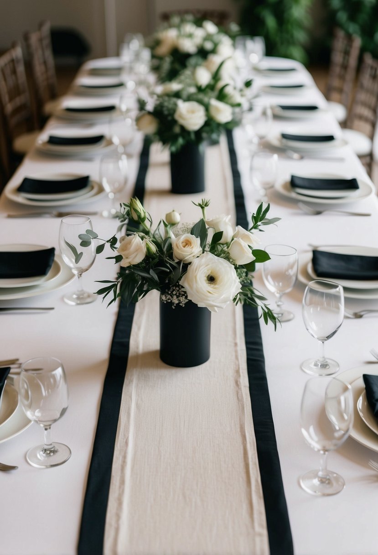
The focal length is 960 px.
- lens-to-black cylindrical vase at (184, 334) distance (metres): 1.90
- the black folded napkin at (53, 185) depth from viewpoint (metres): 2.72
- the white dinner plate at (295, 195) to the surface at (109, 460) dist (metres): 1.18
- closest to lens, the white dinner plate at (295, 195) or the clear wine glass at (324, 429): clear wine glass
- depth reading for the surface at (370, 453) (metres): 1.74
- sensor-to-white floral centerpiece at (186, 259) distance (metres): 1.80
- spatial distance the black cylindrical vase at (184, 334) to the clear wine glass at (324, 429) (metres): 0.40
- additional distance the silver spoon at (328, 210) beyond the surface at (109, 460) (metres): 0.91
